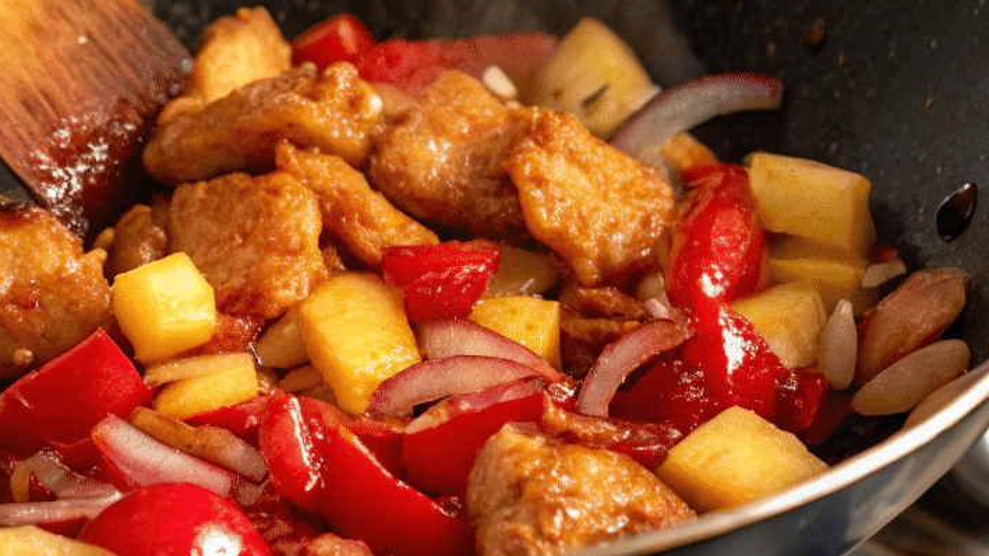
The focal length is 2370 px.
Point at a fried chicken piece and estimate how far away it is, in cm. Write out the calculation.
Pixel: (268, 124)
Opposite edges: (142, 155), (380, 101)
Apparent size = √((380 - 142)² + (155 - 101)²) = 244 px
True size ≈ 5.5 cm
Distance = focal length × true size / apparent size = 2370 × 5.5 / 244 = 53.4 cm
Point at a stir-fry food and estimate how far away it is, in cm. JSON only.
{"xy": [350, 335], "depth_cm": 49.4}
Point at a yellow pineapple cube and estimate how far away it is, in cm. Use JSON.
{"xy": [32, 555], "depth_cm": 40.9}
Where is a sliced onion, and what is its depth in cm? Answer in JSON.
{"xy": [25, 513], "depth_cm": 44.2}
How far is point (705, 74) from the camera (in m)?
0.558
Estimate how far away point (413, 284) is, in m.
0.505
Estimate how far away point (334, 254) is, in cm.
53.1
